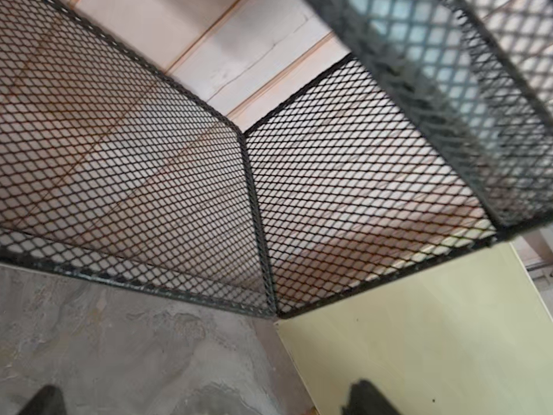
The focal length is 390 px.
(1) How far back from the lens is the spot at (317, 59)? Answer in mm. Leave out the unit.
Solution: 260
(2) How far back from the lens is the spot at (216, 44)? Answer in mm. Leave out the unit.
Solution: 229
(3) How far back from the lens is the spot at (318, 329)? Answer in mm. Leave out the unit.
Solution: 516
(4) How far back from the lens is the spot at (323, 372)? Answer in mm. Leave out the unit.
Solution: 523
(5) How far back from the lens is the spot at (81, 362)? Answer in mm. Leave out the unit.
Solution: 353
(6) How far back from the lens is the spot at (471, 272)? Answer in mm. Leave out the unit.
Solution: 505
